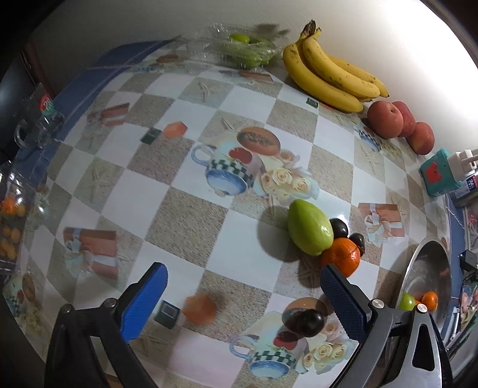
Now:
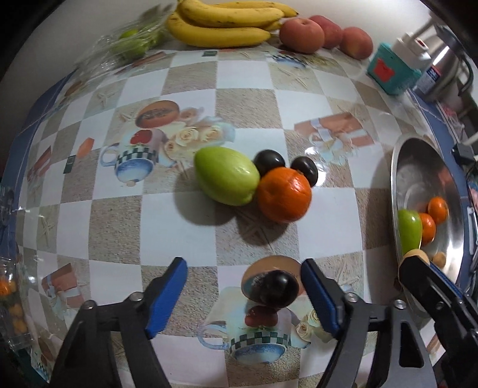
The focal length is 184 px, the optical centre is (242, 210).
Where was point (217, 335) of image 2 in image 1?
[247, 345]
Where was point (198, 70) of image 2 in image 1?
[301, 116]
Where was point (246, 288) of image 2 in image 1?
[285, 316]
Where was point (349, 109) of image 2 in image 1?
[397, 201]
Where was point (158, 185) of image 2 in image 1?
[246, 208]
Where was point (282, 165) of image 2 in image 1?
[346, 235]
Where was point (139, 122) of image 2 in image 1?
[241, 138]
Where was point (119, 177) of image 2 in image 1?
[209, 181]
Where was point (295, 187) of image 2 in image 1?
[353, 257]
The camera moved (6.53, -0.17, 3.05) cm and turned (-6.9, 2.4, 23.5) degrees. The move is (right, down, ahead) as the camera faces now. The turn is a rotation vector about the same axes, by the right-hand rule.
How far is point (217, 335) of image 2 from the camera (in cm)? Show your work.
Match in image 1: (247, 345)
Lens distortion: too large to triangulate
Estimated depth: about 12.2 cm
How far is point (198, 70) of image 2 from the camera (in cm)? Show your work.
Match in image 1: (301, 116)
Lens distortion: too large to triangulate
Estimated depth: about 17.9 cm
